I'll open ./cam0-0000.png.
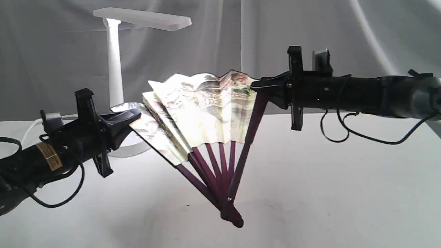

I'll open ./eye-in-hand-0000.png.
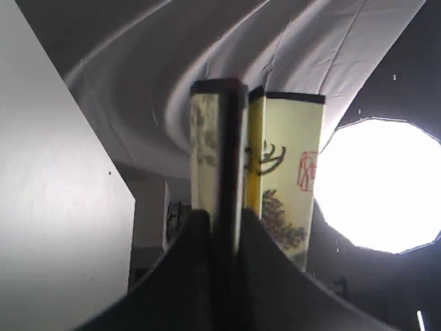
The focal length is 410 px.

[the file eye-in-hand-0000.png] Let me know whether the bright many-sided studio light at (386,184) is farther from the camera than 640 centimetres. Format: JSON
{"answer": false}

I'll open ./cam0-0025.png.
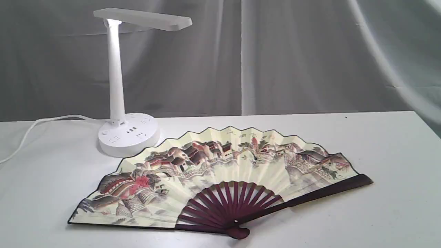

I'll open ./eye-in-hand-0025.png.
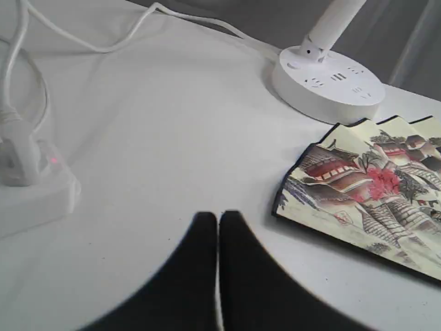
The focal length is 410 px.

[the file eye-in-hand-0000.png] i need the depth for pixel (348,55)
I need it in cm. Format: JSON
{"answer_cm": 179}

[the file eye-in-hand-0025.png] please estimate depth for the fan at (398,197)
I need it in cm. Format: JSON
{"answer_cm": 42}

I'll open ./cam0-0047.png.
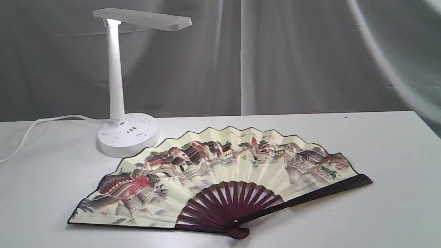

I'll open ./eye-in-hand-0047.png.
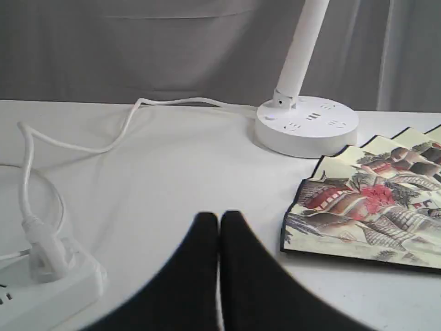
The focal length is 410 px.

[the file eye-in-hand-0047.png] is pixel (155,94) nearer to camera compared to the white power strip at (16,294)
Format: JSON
{"answer": false}

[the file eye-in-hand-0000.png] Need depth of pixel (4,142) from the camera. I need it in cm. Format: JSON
{"answer_cm": 34}

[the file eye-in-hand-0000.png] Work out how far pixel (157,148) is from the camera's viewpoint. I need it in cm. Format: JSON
{"answer_cm": 225}

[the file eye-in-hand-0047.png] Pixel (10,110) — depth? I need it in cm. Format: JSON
{"answer_cm": 70}

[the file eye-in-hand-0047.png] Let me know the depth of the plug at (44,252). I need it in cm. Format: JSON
{"answer_cm": 33}

